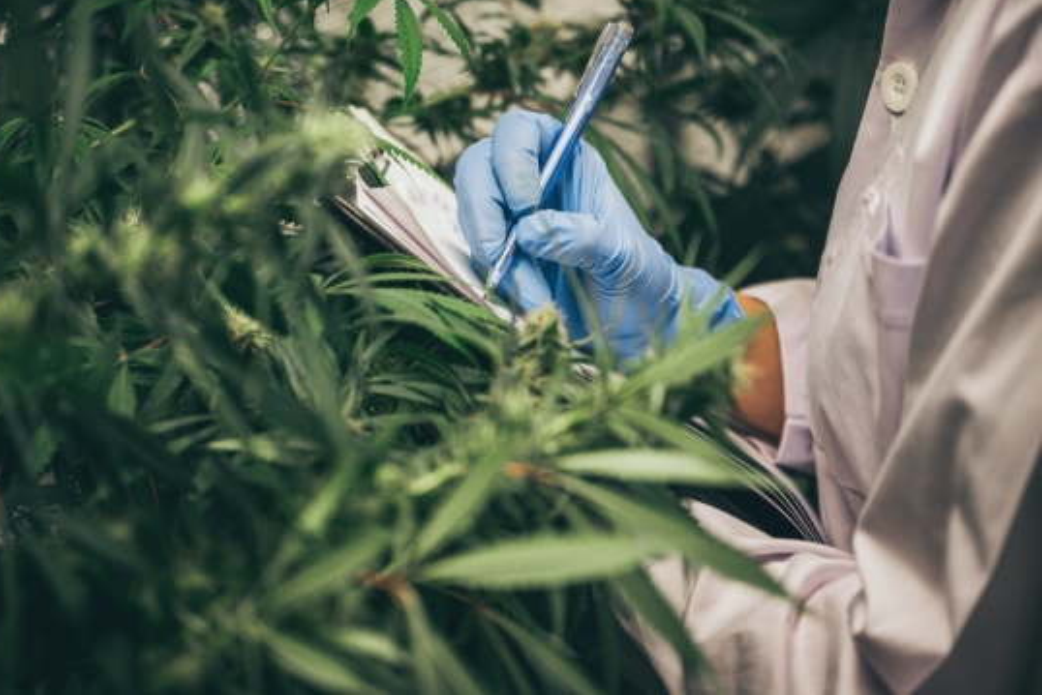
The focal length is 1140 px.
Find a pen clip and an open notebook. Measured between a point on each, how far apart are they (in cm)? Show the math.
Pen clip: pixel (599, 51), depth ~ 51.3 cm
Open notebook: pixel (440, 246), depth ~ 47.8 cm
Difference across the image ~ 11.4 cm
Depth difference = 51.3 - 47.8 = 3.5 cm
Straight-line distance = sqrt(difference across the image**2 + depth difference**2) = sqrt(11.4**2 + 3.5**2) = 11.9 cm
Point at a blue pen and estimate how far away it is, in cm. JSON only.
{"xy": [572, 128], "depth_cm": 51.9}
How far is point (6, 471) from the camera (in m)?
0.373
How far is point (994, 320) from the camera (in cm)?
39.3
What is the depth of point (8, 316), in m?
0.305
